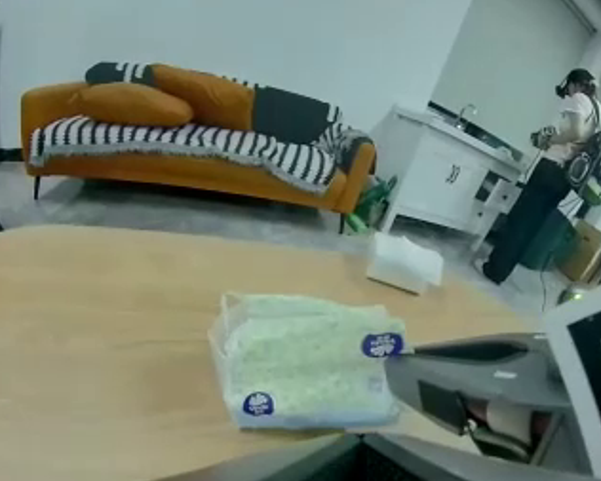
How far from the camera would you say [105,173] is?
1.311 meters

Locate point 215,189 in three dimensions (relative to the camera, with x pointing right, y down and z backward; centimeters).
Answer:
(-42.0, -25.8, -144.4)

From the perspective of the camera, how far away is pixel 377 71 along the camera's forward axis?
1.873 meters

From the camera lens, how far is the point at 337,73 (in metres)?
1.859

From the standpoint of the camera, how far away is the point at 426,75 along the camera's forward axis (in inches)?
75.08

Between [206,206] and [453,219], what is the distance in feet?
5.620

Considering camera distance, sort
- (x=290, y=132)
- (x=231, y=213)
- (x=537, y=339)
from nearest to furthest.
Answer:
1. (x=537, y=339)
2. (x=231, y=213)
3. (x=290, y=132)

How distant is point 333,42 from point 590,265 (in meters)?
3.483

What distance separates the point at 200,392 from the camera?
226 millimetres

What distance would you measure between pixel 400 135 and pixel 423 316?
177.1 cm

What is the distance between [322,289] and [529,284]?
251.0cm

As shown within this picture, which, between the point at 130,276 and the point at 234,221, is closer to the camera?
the point at 130,276

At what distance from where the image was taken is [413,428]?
0.737 feet

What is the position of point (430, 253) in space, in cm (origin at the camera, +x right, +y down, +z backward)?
(21.0, 1.8, -43.4)

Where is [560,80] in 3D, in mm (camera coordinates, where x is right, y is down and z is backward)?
(2460, -1739, -2044)

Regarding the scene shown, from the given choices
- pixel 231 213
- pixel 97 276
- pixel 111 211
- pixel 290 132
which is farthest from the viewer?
pixel 290 132

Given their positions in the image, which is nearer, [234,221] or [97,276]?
[97,276]

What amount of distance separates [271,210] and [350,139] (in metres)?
0.628

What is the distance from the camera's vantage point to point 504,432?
8.9cm

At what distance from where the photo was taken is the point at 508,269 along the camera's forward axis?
168.6 cm

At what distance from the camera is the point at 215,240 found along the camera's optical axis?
449mm

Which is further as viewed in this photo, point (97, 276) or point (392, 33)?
point (392, 33)

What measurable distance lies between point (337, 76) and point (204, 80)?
0.905m
